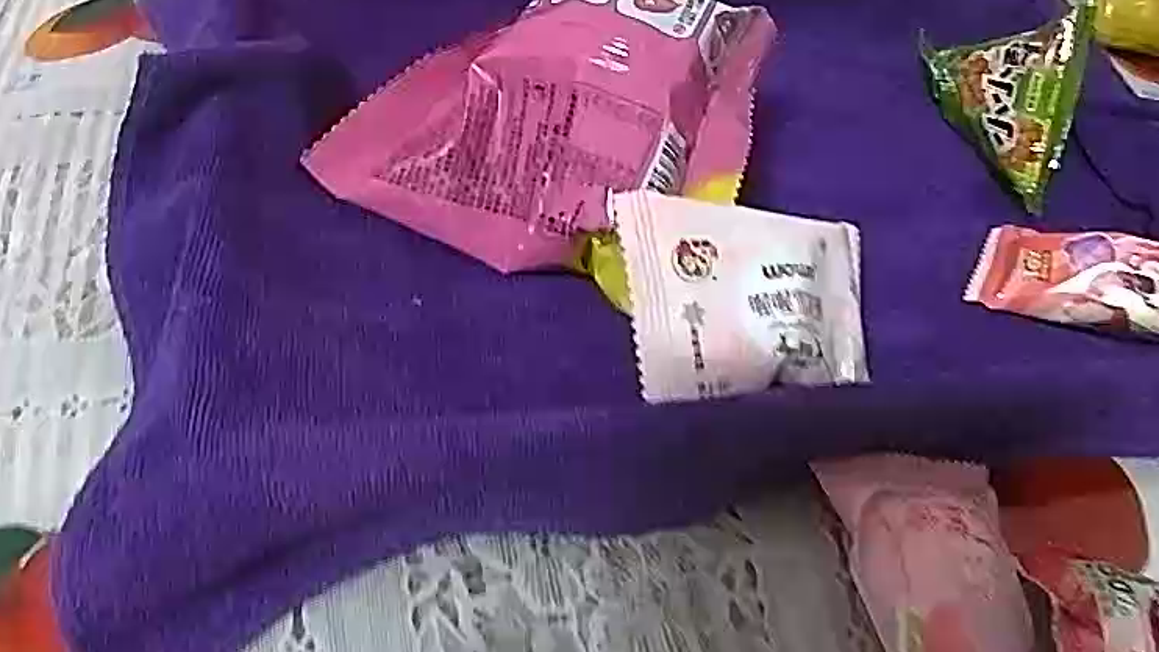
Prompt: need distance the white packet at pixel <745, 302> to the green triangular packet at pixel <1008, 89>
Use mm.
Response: Going straight from the white packet at pixel <745, 302> to the green triangular packet at pixel <1008, 89> covers 164 mm.

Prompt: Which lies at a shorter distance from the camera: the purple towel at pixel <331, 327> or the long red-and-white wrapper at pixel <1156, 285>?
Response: For the purple towel at pixel <331, 327> versus the long red-and-white wrapper at pixel <1156, 285>, closer to the camera is the purple towel.

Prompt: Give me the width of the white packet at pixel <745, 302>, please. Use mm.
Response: The width of the white packet at pixel <745, 302> is 44 mm.

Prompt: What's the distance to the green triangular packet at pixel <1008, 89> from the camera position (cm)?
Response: The camera sees the green triangular packet at pixel <1008, 89> at a depth of 29.0 cm.

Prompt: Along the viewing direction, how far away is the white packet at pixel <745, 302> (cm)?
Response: In this image, the depth of the white packet at pixel <745, 302> is roughly 20.7 cm.

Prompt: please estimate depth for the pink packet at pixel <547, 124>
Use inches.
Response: Relative to the camera, the pink packet at pixel <547, 124> sits at a depth of 9.0 in.

